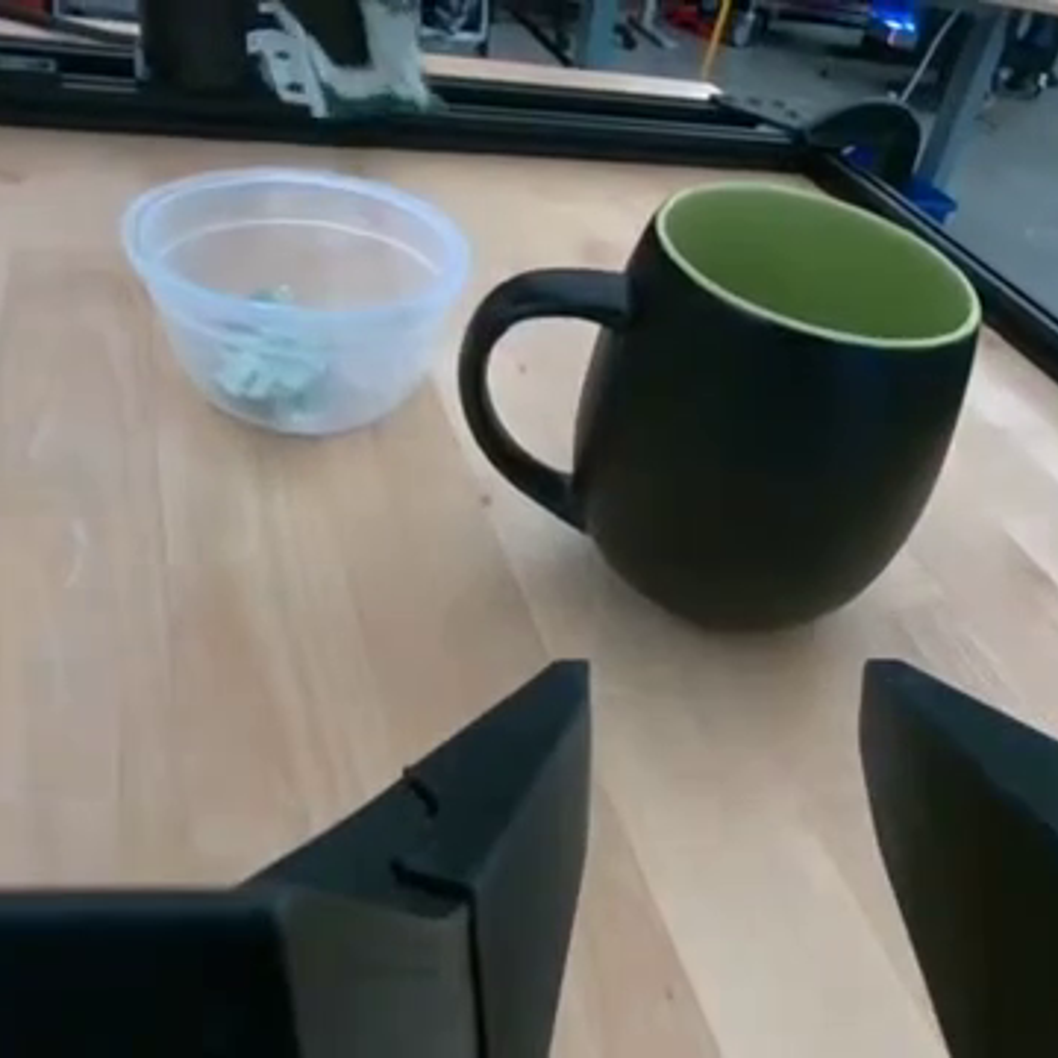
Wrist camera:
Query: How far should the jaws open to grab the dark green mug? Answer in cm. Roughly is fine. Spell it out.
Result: ten centimetres
